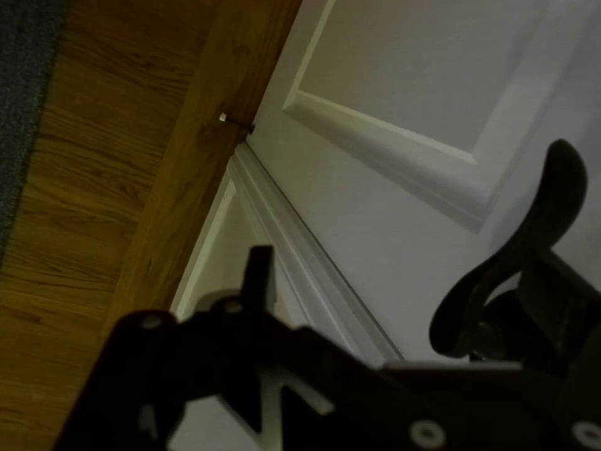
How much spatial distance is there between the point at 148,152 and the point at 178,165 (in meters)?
0.07

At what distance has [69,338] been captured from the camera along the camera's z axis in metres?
1.16

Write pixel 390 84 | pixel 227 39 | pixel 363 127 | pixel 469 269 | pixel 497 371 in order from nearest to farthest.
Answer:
pixel 497 371 < pixel 469 269 < pixel 390 84 < pixel 363 127 < pixel 227 39

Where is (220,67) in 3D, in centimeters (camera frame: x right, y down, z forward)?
(-17.7, -35.1, 103.1)

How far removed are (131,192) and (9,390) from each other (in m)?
0.59

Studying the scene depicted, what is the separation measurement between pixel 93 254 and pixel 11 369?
36.1 centimetres

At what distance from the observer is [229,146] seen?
1095mm

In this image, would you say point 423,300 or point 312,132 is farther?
point 312,132

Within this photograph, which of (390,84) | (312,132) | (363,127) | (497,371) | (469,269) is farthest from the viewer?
(312,132)

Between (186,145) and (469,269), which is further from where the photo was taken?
(186,145)

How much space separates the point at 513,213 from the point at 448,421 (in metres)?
0.24

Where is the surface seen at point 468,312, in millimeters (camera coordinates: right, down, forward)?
(77, 40, 208)

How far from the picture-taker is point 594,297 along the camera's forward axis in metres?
0.12

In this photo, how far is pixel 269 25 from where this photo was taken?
1026 millimetres

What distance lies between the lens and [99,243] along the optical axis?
1095 millimetres

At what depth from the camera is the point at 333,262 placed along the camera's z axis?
484 millimetres

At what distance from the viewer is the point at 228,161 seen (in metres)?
1.10

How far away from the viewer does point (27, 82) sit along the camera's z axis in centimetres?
94.2

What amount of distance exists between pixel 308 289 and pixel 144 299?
31.81 inches

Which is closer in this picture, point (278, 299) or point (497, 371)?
point (497, 371)

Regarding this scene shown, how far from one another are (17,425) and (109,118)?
2.719 feet

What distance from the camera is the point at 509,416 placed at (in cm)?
8.2

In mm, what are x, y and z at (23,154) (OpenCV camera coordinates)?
(-581, -149, 985)
